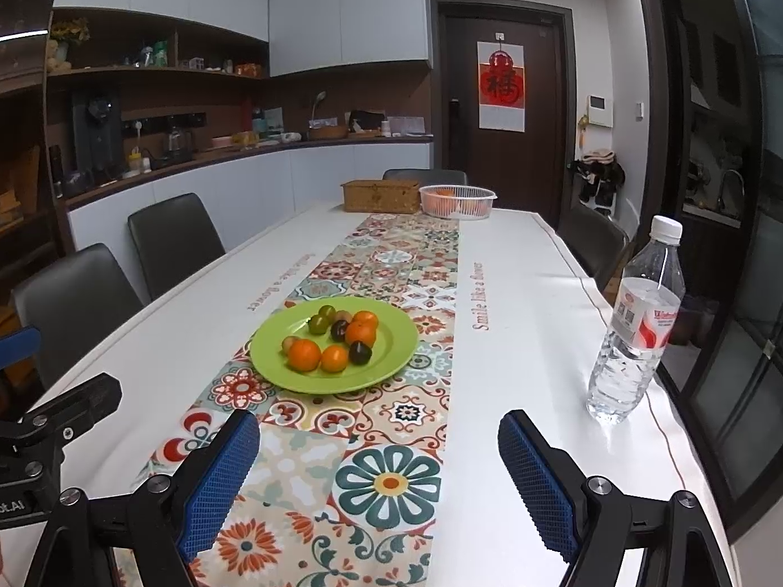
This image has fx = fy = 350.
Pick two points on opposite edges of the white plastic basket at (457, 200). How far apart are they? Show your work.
True size ≈ 23.6 cm
Edges: (420, 201), (493, 204)
Apparent size = √((493 - 420)² + (204 - 201)²) = 73 px
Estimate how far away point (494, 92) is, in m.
1.970
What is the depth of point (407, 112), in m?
2.002
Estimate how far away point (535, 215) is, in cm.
114.3
